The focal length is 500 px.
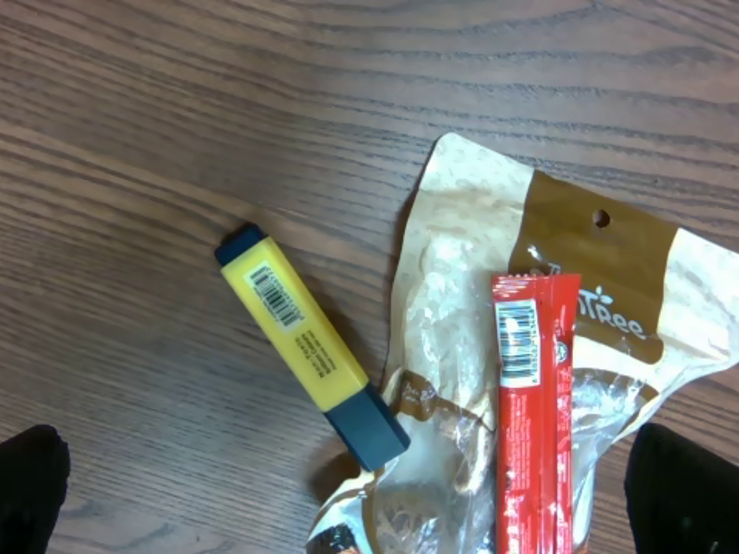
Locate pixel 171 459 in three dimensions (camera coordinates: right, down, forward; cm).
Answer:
(-9.5, 8.7, 23.1)

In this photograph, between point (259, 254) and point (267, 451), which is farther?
point (267, 451)

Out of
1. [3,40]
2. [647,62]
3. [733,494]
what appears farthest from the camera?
[647,62]

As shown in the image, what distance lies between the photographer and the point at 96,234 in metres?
0.207

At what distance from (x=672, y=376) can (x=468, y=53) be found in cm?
15.5

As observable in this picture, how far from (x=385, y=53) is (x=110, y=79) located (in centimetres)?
11.3

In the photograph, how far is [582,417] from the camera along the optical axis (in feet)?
0.694

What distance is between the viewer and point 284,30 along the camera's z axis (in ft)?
0.652

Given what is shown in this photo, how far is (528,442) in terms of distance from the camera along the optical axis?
0.196m

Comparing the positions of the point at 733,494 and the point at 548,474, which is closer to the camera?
the point at 733,494

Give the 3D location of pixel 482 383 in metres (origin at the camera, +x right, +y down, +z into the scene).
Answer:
(0.045, 0.043, 0.202)

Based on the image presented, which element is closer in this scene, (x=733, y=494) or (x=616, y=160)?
(x=733, y=494)

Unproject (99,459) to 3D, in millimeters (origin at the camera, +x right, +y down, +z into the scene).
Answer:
(-129, 87, 228)

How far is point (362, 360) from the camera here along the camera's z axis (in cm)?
23.0

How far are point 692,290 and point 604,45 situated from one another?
11.0cm

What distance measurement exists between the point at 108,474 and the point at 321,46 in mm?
218

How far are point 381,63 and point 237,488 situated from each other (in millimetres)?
204

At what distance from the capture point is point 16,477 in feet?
0.239

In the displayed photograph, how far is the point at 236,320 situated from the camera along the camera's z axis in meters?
0.221

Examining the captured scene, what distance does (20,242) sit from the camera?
0.205 meters

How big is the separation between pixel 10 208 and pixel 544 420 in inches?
9.28

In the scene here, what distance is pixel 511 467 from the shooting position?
19.8 centimetres

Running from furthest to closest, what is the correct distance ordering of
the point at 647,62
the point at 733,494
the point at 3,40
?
the point at 647,62
the point at 3,40
the point at 733,494
